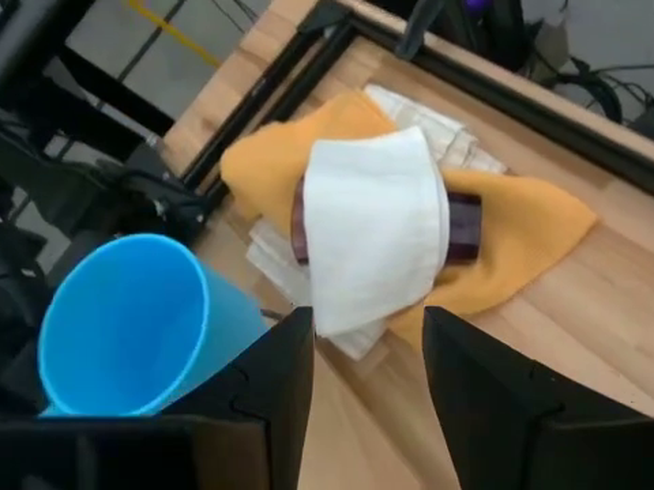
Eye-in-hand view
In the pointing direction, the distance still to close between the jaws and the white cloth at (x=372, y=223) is 25cm.
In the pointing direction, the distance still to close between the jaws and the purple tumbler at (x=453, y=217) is 25cm.
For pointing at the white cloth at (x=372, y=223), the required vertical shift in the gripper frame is down.
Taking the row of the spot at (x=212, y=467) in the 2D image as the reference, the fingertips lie above it.
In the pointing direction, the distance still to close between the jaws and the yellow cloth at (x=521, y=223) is 28cm.
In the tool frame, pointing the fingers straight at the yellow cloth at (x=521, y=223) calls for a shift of 16cm to the right and 6cm down.
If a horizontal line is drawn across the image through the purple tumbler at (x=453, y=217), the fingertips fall below it.
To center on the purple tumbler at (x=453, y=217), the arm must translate right.
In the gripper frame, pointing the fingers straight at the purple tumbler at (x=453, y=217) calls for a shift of 9cm to the right and 5cm down.
